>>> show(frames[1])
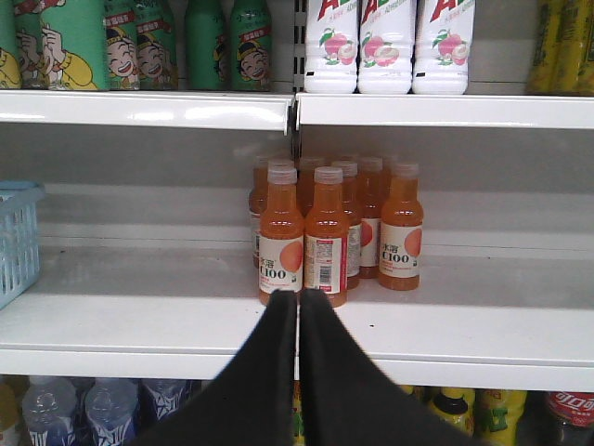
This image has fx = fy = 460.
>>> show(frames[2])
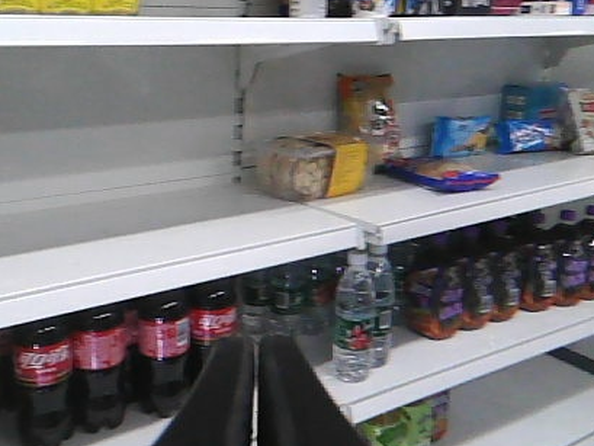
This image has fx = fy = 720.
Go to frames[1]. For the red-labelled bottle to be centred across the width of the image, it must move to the left.
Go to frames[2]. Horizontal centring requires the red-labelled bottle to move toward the right.
